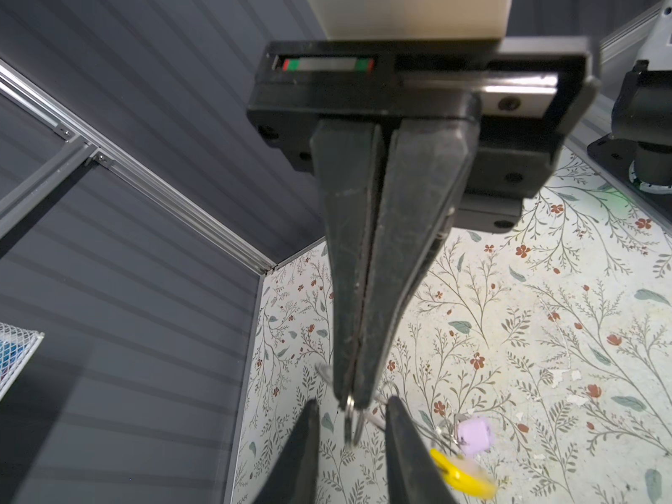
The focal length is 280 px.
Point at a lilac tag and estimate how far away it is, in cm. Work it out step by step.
Pixel: (474, 434)
Endpoints: (458, 441), (491, 430)
Size in pixels = √((491 − 458)² + (441 − 430)²) = 35 px
True size ≈ 4.0 cm
Depth = focal length × true size / size in pixels = 280 × 4.0 / 35 = 32.0 cm
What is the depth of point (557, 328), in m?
0.339
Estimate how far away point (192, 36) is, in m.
0.468
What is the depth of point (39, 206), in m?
0.458
